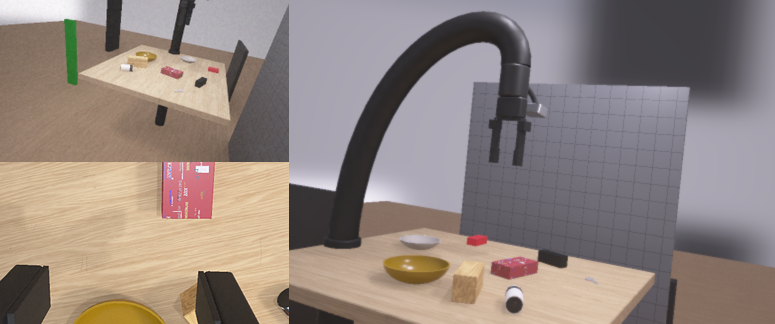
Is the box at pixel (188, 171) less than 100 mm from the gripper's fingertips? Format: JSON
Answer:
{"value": false}
